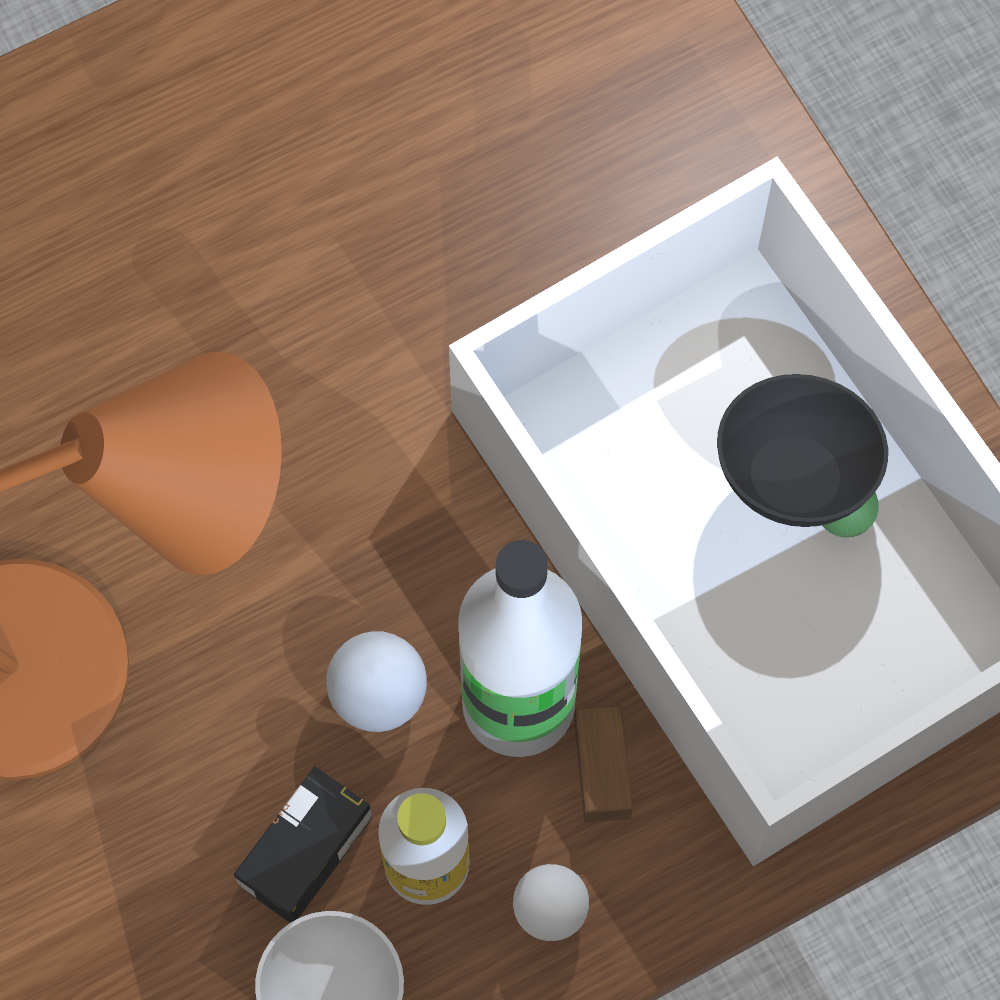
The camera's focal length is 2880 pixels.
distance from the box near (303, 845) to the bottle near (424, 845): 11 centimetres.
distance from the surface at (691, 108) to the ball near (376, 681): 50 centimetres.
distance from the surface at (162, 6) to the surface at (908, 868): 122 centimetres.
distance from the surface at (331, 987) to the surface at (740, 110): 70 centimetres.
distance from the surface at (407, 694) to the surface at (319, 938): 17 centimetres.
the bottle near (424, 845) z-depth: 179 centimetres.
